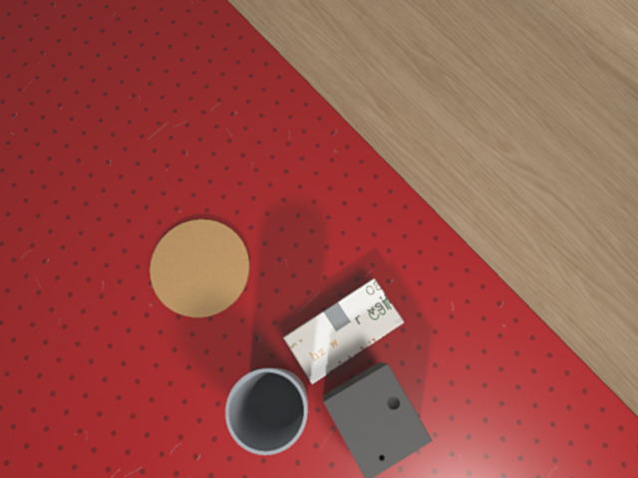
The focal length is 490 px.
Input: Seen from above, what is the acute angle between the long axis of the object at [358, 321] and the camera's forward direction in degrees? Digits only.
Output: 57
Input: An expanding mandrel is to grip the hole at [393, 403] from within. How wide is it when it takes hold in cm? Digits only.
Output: 0.9
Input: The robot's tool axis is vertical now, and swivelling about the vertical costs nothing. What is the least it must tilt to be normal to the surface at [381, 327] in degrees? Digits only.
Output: 0
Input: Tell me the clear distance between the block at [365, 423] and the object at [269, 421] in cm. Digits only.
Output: 1.1
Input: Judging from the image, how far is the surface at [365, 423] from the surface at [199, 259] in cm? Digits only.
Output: 19.5
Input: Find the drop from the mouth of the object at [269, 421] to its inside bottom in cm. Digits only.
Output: 8.1
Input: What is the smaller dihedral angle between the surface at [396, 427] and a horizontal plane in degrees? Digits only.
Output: 0
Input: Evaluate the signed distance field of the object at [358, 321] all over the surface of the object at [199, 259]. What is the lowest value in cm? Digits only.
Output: 5.4
